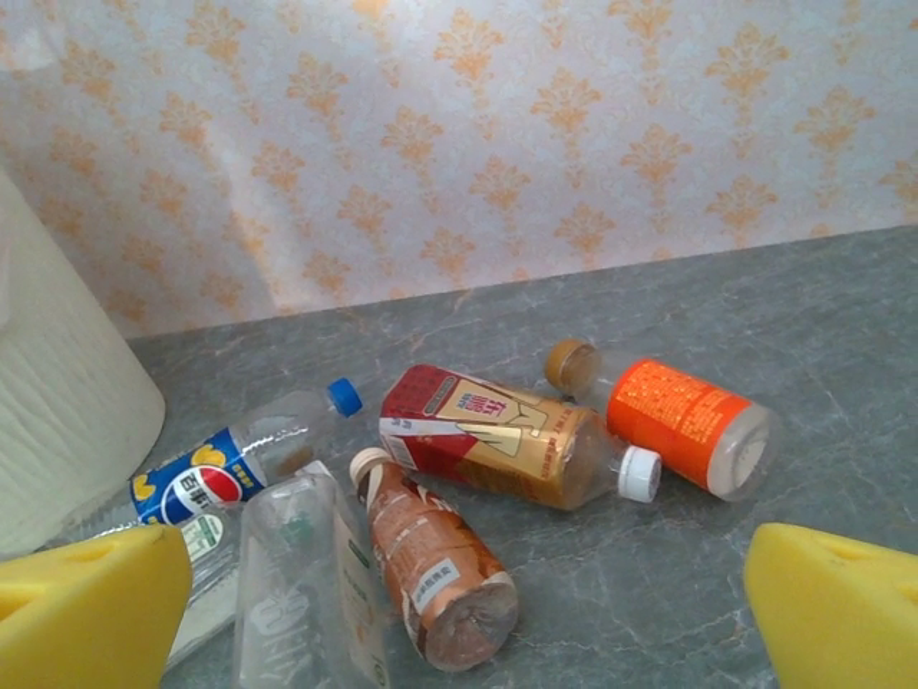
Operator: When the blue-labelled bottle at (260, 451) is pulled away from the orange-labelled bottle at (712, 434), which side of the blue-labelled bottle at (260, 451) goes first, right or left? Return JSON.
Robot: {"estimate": "left"}
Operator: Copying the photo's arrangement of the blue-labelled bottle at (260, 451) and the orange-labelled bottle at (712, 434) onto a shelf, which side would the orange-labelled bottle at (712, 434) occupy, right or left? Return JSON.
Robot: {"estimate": "right"}
